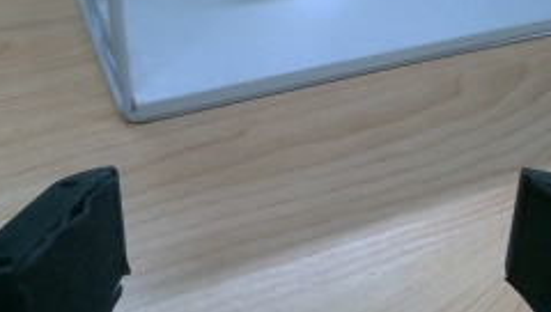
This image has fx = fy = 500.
What distance separates the surface at <184, 310> from the surface at <267, 81>?
(1) 0.058 m
(2) 0.116 m
2
Nearer to camera: the surface at <24, 281>, or the surface at <184, 310>?
(1) the surface at <24, 281>
(2) the surface at <184, 310>
1
need distance the surface at <24, 281> to the surface at <373, 244>
(1) 0.086 m
(2) 0.165 m
(3) 0.045 m
(4) 0.024 m
2
Compute the depth of the surface at <267, 81> in camera coordinates.
(1) 0.343 m
(2) 0.243 m
(3) 0.173 m
(4) 0.123 m
2
What is the Euclidean distance between the surface at <352, 125> and the surface at <47, 86>?
(1) 0.150 m
(2) 0.069 m
(3) 0.326 m
1
whats closer to the camera the surface at <373, 244> or the surface at <352, 125>
(1) the surface at <373, 244>
(2) the surface at <352, 125>
1
